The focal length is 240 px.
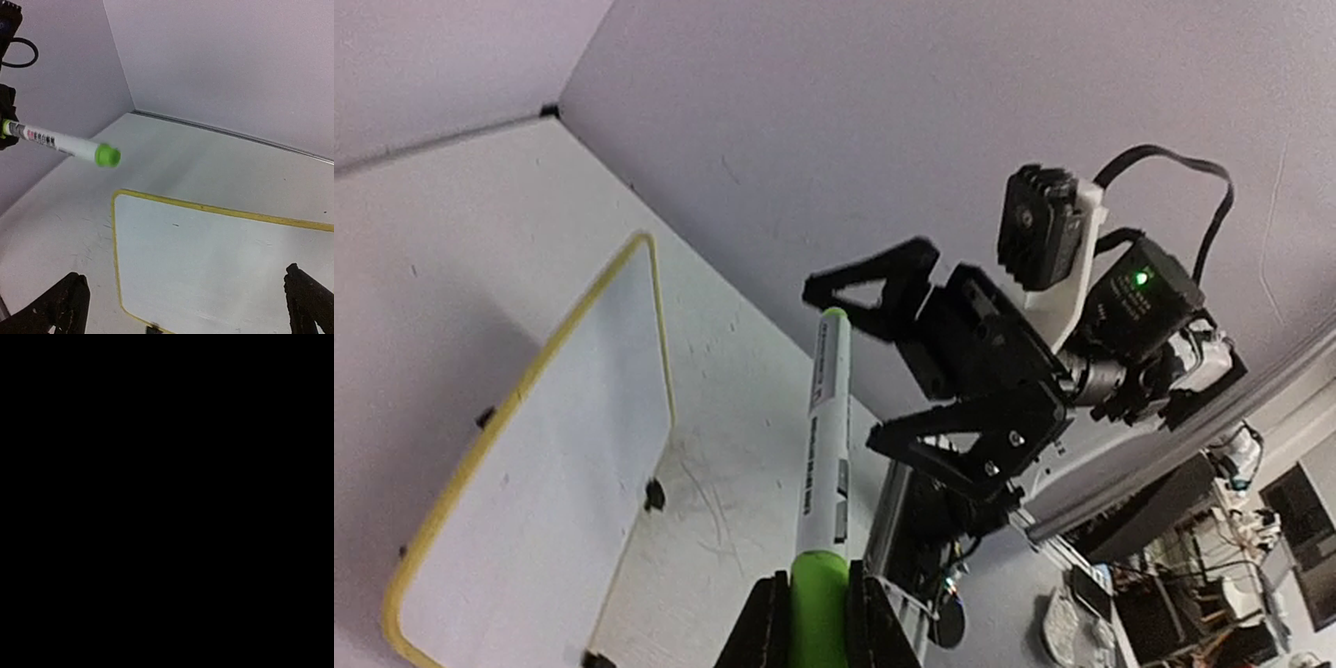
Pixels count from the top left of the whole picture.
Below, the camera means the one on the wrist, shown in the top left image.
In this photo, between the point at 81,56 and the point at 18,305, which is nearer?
the point at 18,305

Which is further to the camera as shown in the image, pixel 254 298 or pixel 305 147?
pixel 305 147

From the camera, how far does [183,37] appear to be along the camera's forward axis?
23.41 inches

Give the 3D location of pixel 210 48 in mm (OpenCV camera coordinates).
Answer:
(109, -309, 565)

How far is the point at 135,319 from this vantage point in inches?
13.40

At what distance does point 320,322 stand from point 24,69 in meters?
0.785

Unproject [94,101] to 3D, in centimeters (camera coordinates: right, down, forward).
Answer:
(-26.0, -23.4, 81.5)

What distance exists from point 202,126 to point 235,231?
55.5 cm

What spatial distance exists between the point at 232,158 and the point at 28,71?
0.633m

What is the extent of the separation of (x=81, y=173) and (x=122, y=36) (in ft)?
1.578

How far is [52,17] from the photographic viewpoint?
58.3 centimetres

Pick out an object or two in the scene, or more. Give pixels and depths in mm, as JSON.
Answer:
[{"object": "white marker", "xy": [57, 145], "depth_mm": 114}, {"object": "whiteboard", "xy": [230, 257], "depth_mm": 233}]

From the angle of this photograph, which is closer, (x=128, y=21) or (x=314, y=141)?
(x=314, y=141)

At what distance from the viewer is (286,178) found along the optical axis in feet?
1.601

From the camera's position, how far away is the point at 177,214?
0.255m

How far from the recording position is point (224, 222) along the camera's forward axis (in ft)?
0.752

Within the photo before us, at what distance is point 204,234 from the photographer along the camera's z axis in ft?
0.797

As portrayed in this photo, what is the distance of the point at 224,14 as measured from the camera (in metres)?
0.474
